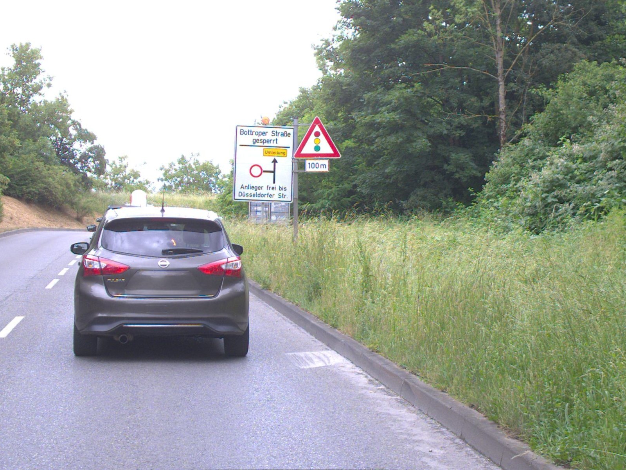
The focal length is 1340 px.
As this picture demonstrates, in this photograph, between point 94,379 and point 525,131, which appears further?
point 525,131

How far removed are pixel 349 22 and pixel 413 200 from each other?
840 centimetres

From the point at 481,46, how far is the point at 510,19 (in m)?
3.20

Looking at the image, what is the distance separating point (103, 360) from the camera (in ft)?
43.7

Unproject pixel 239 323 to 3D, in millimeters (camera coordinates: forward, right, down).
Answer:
(12999, -715, 853)

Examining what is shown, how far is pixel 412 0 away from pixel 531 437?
40.3 m

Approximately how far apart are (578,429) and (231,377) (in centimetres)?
496

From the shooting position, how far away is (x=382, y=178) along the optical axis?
44.6 metres

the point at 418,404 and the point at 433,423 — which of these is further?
the point at 418,404

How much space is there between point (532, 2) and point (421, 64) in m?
4.87

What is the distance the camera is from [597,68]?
1463 inches

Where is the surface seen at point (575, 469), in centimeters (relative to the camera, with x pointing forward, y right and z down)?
(723, 141, 125)

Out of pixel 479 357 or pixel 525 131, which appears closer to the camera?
pixel 479 357

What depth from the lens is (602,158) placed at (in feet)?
97.6

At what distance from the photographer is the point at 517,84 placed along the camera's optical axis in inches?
1606

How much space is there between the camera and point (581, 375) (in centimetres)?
809

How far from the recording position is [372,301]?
14526 mm

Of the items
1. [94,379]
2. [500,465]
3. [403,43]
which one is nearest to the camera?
[500,465]

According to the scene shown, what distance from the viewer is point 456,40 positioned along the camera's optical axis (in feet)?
132

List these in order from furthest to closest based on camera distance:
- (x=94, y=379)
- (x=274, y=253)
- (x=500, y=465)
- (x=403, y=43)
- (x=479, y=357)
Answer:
(x=403, y=43) → (x=274, y=253) → (x=94, y=379) → (x=479, y=357) → (x=500, y=465)

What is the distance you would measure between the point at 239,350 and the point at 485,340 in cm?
373

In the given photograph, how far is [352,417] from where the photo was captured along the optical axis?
1003 cm

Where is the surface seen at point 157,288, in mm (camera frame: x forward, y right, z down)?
(12873, -1492, 515)
